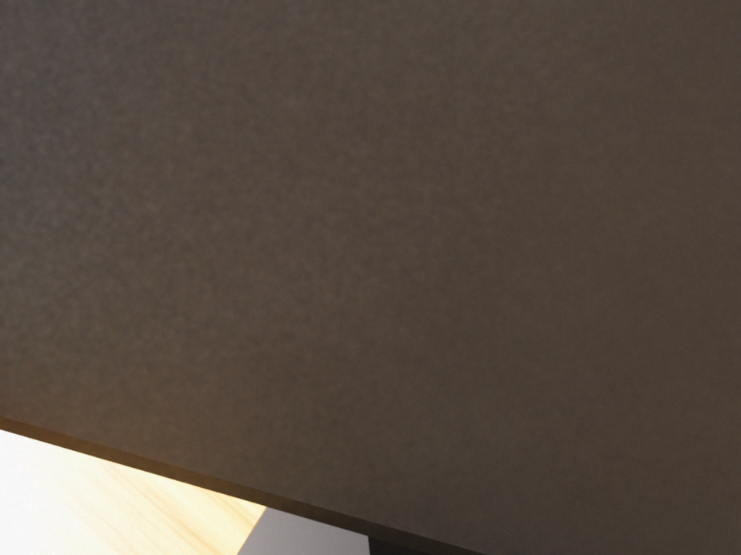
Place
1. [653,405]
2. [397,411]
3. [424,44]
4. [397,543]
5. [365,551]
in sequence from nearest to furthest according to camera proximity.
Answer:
[424,44] < [653,405] < [397,411] < [397,543] < [365,551]

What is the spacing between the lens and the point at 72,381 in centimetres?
65.8

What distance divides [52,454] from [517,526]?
317mm

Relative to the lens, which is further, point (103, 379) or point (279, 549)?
point (279, 549)

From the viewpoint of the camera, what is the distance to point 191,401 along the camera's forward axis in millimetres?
632

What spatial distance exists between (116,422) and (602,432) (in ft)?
0.765

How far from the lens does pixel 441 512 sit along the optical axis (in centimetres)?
61.1

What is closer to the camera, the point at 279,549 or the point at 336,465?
the point at 336,465

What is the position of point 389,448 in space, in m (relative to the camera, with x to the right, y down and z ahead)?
(0.008, 0.069, 0.599)

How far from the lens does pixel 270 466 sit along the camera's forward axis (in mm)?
638

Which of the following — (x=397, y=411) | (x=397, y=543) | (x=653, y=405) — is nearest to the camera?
(x=653, y=405)

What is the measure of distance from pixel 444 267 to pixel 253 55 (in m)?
0.101

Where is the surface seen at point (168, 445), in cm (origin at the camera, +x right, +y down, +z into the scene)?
(-9.0, 7.5, 65.9)

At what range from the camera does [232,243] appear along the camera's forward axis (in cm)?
56.1

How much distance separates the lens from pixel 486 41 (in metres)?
0.458

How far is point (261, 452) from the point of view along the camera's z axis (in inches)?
24.98

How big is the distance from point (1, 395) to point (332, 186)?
0.807ft

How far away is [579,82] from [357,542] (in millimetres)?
349

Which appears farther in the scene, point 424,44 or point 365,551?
point 365,551

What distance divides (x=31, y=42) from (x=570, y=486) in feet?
0.861

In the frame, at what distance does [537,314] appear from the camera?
1.707 ft

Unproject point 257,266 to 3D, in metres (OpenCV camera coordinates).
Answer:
(-0.043, -0.004, 0.563)

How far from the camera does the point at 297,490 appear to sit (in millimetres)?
641
